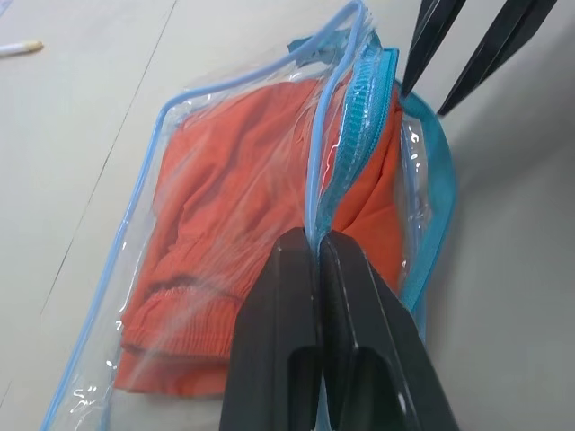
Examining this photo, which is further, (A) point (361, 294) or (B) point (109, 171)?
(B) point (109, 171)

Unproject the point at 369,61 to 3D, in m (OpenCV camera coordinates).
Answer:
(0.029, -0.055, 0.123)

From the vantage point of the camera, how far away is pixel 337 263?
7.3 centimetres

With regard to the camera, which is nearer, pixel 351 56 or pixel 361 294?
pixel 361 294

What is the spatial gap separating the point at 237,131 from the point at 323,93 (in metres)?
0.080

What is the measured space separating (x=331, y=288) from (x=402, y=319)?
14 mm

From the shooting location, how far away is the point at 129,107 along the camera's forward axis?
1.070 feet

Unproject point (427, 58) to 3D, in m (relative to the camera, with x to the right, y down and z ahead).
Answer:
(0.064, -0.073, 0.161)

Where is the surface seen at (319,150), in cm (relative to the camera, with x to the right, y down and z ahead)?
(1.0, -2.0, 10.8)

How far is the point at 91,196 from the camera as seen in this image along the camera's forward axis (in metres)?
0.289

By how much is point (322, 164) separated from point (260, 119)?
95mm

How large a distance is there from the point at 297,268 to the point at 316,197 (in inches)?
1.41

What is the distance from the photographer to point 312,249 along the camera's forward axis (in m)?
0.080

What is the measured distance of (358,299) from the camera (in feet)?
0.215

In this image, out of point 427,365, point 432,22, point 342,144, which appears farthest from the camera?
point 432,22

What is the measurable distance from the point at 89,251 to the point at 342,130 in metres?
0.237

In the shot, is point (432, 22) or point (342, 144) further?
point (432, 22)

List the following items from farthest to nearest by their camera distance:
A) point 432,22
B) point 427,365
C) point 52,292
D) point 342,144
point 52,292 > point 432,22 > point 342,144 > point 427,365

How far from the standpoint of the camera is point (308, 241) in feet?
0.269

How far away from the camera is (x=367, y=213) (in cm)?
14.8

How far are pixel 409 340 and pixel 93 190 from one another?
0.296 meters

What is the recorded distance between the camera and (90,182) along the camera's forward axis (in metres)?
0.296

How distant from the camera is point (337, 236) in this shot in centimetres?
8.6
